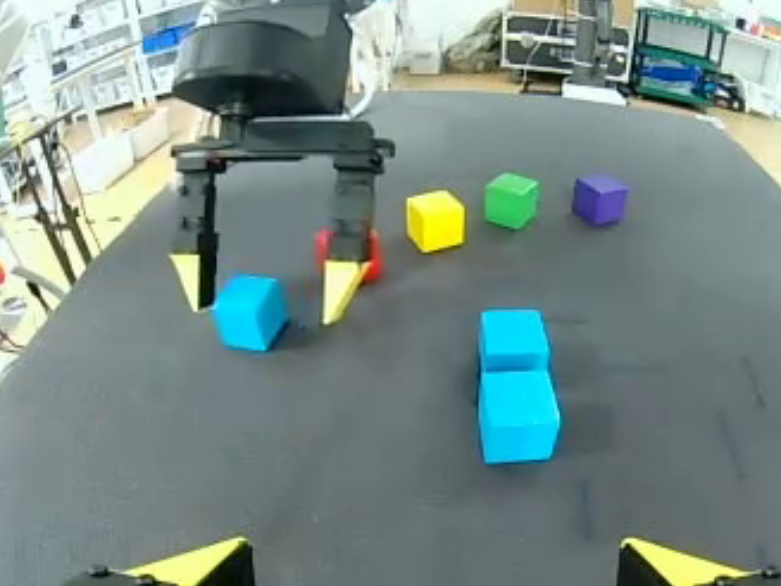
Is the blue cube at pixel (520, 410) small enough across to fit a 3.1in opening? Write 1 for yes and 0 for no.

1

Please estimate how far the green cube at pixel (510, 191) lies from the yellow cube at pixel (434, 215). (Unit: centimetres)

6.5cm.

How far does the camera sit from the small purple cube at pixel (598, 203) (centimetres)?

35.8cm.

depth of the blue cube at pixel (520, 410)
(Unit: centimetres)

20.8cm.

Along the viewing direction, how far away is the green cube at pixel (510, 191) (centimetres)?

34.8cm.

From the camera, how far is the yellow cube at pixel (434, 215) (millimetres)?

324mm.

